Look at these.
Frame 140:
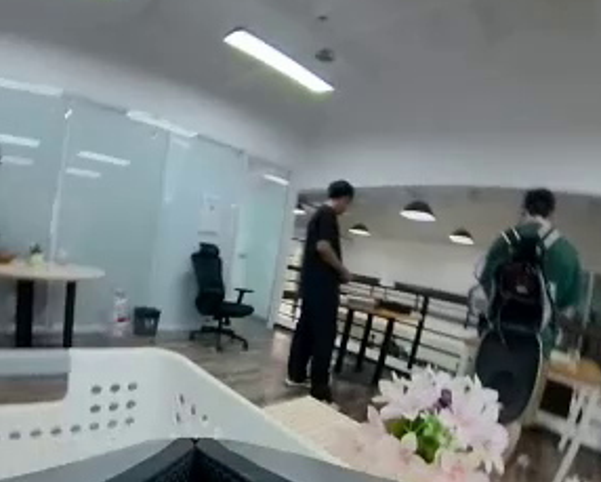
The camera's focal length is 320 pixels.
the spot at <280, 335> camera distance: 3.9 m
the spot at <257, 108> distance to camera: 3.9 m
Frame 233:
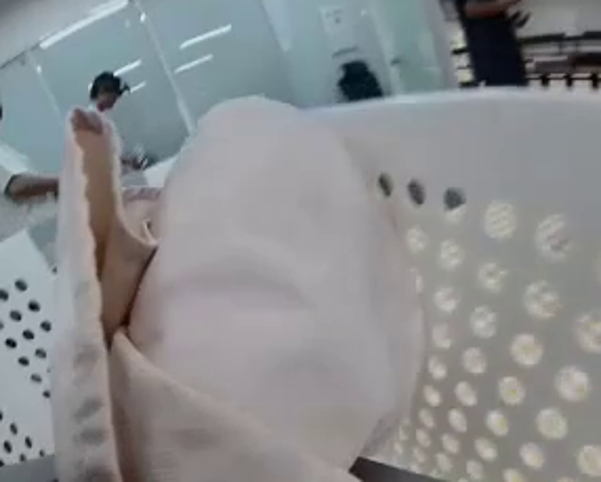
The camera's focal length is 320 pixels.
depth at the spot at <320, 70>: 3.0 m
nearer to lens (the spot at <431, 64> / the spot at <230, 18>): The spot at <230, 18>
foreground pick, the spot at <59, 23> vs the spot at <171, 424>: The spot at <171, 424>
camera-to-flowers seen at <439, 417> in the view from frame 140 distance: 0.4 m
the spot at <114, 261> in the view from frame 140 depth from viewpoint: 2.7 m
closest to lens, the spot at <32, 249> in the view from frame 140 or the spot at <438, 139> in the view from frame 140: The spot at <32, 249> in the view from frame 140
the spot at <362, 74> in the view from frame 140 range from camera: 3.9 m
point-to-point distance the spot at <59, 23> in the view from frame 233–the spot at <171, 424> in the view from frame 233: 3.3 m
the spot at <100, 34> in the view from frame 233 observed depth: 2.1 m
